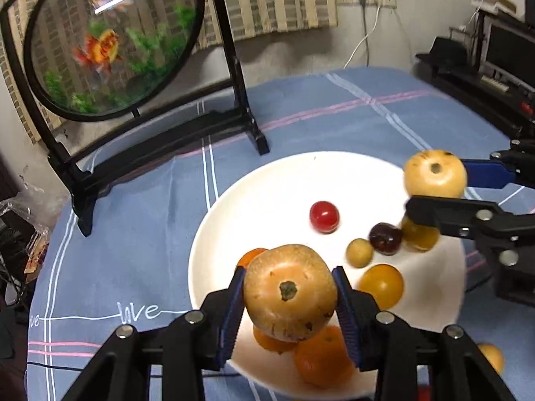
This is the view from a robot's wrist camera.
- If this photo were flipped upside down, would the red fruit at 323,216 appear below the tan round fruit at 289,293?
= yes
- In a top-to-bottom list of what's in the photo, would the tan round fruit at 289,293 be placed ahead of the red fruit at 323,216?
= no
